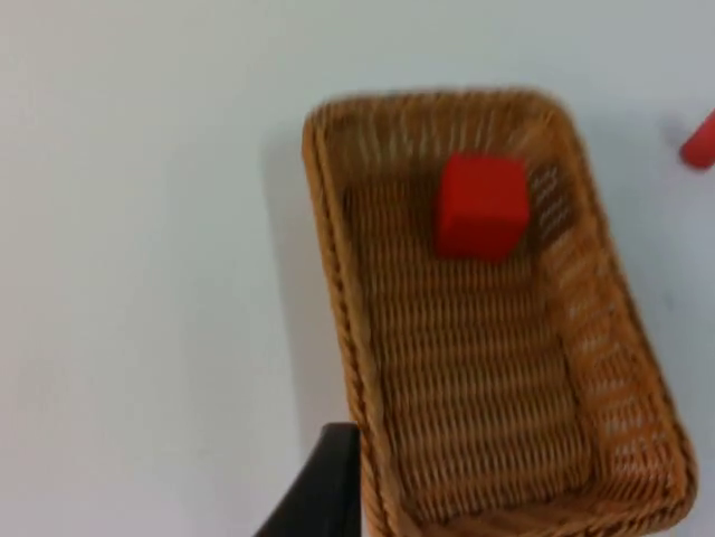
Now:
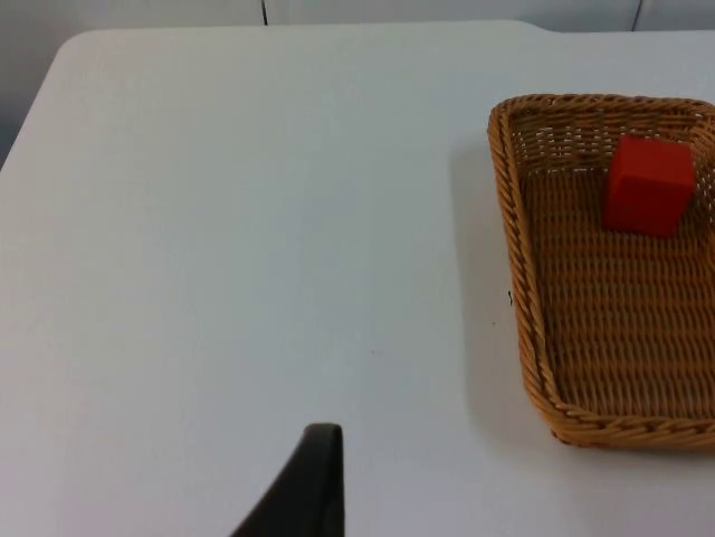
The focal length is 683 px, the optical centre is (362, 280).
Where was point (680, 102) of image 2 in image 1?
[512, 97]
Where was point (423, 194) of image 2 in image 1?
[232, 216]
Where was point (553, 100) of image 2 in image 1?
[375, 104]
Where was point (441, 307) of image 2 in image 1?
[265, 377]
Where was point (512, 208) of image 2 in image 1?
[336, 271]
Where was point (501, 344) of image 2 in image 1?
[335, 417]
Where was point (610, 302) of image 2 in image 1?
[447, 355]
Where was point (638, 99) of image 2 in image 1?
[467, 93]
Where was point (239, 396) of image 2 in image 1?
out of view
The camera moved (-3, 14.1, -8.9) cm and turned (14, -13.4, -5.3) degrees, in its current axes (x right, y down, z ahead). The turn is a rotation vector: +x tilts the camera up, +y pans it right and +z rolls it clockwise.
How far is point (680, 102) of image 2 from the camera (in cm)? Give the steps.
Same point in image 1: (512, 97)
Lens distortion: small
With the camera's turn undone = (512, 97) rotated by (-14, 13.4, 5.3) degrees = (694, 284)
Shift in y = 284 - 102 = 182 px
Pixels from centre = 284 - 280 = 4 px
Depth = (focal length * move down - pixels from centre * move ahead) / shift = (683 * 14.1 - 4 * (-8.9)) / 182 = (9630.3 - (-35.6)) / 182 = 9665.9 / 182 = 53.1 cm
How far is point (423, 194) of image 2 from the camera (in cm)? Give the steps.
Same point in image 1: (232, 216)
Lens distortion: small
With the camera's turn undone = (232, 216) rotated by (-14, 13.4, 5.3) degrees = (392, 380)
Shift in y = 380 - 194 = 186 px
Pixels from centre = 380 - 280 = 100 px
Depth = (focal length * move down - pixels from centre * move ahead) / shift = (683 * 14.1 - 100 * (-8.9)) / 186 = (9630.3 - (-890)) / 186 = 10520.3 / 186 = 56.6 cm
